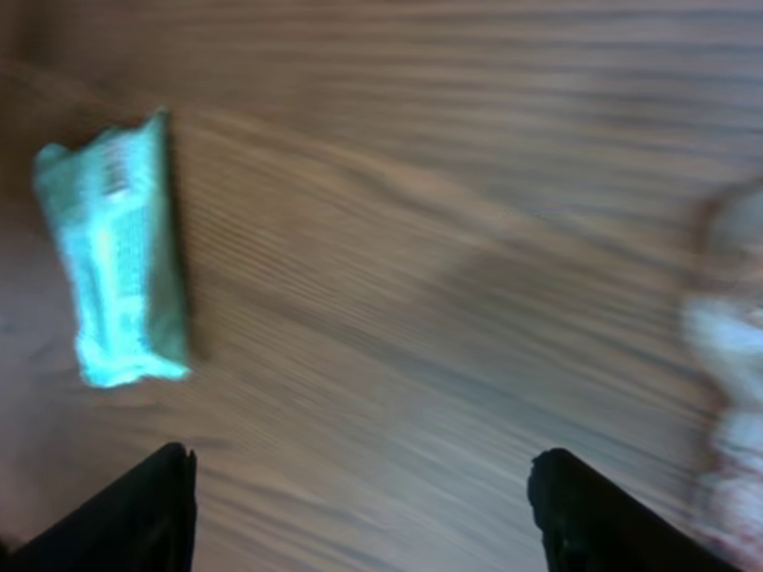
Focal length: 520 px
### Compared with the jaws, is the teal packet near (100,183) on the left or the right?
left

### From the fingertips, how far forward (along the gripper axis) is the teal packet? Answer in mm.
167 millimetres

### Up or down, and how much, to bring the fingers in line with the teal packet in the wrist camera picture? Answer in mm.
up: 14 millimetres

